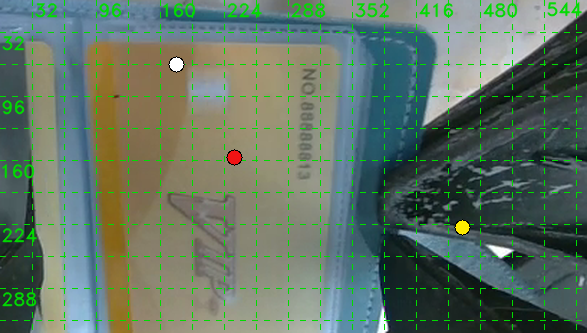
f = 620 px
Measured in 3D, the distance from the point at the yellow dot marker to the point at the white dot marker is 71 mm.
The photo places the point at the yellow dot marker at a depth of 141 mm.
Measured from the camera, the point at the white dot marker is 129 mm away.
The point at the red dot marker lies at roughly 137 mm from the camera.
